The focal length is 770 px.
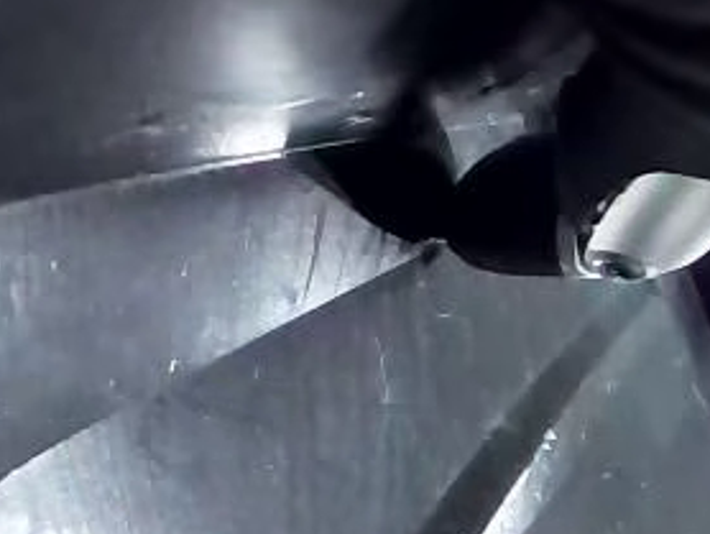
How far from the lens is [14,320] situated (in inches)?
3.59

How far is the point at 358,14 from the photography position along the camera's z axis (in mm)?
100

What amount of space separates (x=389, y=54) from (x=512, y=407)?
0.081 meters

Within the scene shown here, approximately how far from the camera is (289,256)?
11.3 centimetres

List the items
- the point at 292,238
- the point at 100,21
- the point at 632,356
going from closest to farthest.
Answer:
the point at 100,21 → the point at 292,238 → the point at 632,356

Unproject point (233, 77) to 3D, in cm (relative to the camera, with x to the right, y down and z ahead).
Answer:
(-1.6, -2.5, 10.1)

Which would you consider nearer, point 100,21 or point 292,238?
point 100,21

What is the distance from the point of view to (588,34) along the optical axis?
0.092 m

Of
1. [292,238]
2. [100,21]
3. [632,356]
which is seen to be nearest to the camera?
[100,21]

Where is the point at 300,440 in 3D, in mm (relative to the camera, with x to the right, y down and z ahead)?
(-9, 27, 118)

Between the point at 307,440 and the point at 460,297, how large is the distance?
0.038 meters

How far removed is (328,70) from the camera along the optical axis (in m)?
0.108

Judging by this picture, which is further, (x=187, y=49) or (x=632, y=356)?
(x=632, y=356)

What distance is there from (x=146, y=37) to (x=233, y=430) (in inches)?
2.09

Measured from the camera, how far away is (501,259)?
0.123 metres

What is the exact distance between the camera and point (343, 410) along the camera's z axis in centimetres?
12.4

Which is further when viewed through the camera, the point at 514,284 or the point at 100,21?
the point at 514,284

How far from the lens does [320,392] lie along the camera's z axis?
0.119 m

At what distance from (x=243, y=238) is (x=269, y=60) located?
0.082 feet

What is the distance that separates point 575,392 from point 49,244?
12.4 cm

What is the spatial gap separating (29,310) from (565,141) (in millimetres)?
73

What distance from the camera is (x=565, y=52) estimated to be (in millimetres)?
105

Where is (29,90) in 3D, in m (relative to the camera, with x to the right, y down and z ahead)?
(-0.036, -0.019, 0.083)
